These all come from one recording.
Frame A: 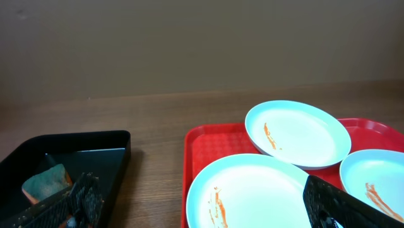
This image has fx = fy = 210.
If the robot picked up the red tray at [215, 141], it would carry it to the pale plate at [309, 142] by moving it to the right in the frame.
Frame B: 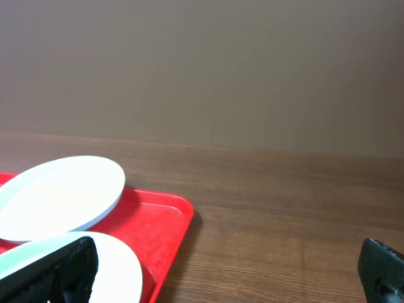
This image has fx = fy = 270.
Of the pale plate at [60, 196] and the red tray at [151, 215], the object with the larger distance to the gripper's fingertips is the pale plate.
